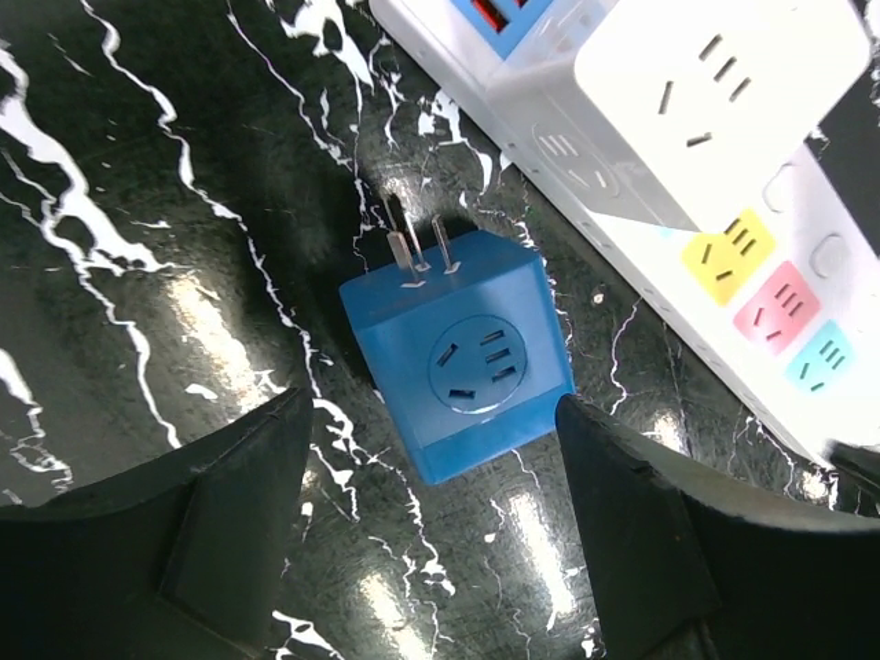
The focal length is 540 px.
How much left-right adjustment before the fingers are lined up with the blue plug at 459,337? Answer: right: 0.7 centimetres
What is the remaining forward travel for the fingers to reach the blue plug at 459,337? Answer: 1.9 centimetres
